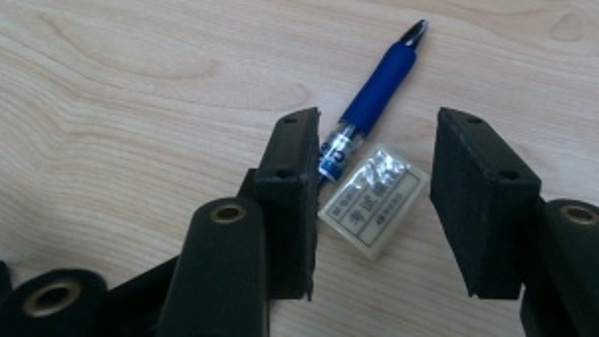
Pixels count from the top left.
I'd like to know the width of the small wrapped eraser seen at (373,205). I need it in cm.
The small wrapped eraser seen at (373,205): about 2.1 centimeters.
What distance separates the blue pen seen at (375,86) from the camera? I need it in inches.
Estimated at 6.2 inches.
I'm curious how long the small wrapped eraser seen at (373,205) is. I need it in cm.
About 3.1 centimeters, I think.
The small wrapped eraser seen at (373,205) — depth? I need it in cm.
Around 13.6 centimeters.
